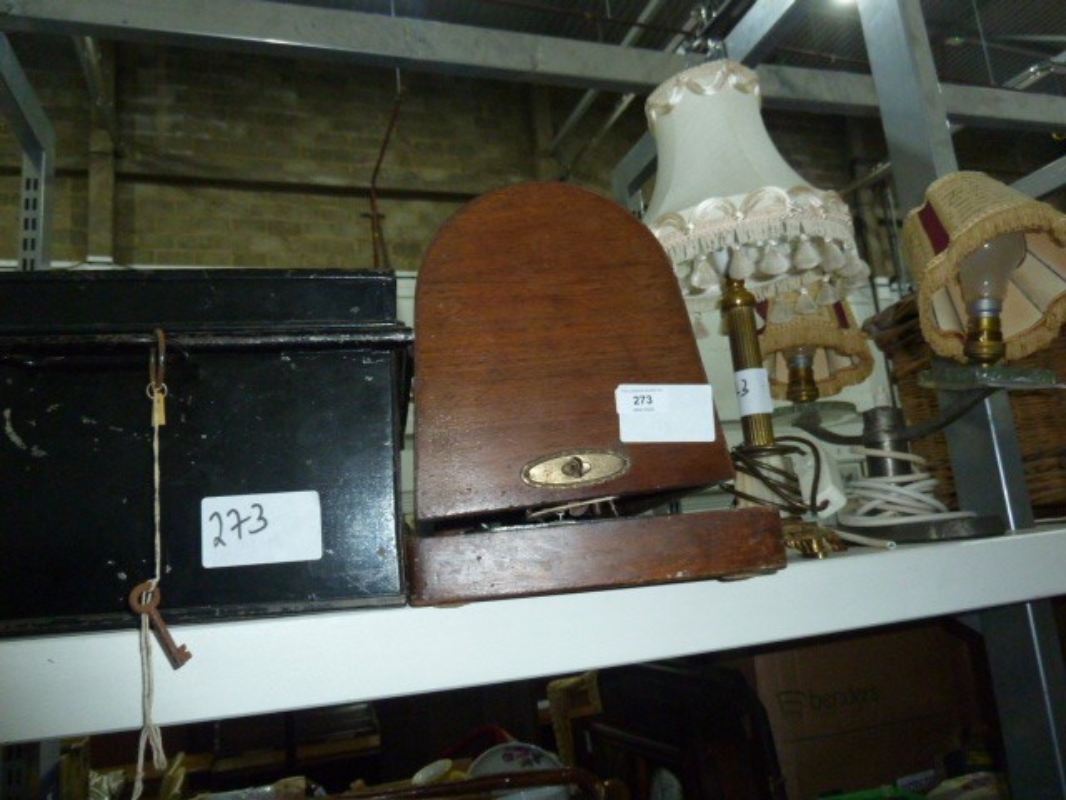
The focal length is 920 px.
I need the width of the dark wood case located at (552, 404).
[A] 63.6 cm [B] 31.0 cm [C] 21.7 cm [D] 44.4 cm
=> [C] 21.7 cm
Any idea how far the dark wood case located at (552, 404) is from the brass key located at (150, 607)?
[A] 42.3 cm [B] 28.1 cm
=> [B] 28.1 cm
what is distance of the brass key located at (150, 607) to the camera
[A] 194.1 cm [B] 103.6 cm [C] 55.3 cm [D] 363.8 cm
=> [C] 55.3 cm
Length of the brass key located at (150, 607)?
[A] 5.6 cm [B] 10.2 cm
=> [A] 5.6 cm
